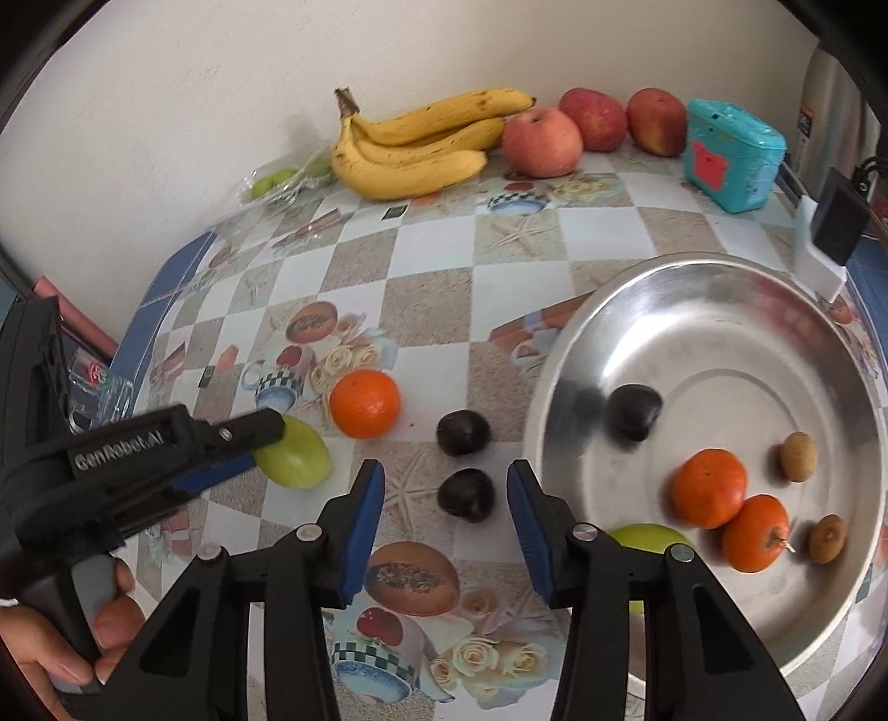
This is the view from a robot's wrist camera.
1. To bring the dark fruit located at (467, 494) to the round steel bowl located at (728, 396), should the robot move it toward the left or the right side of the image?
right
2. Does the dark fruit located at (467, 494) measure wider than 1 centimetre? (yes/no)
yes
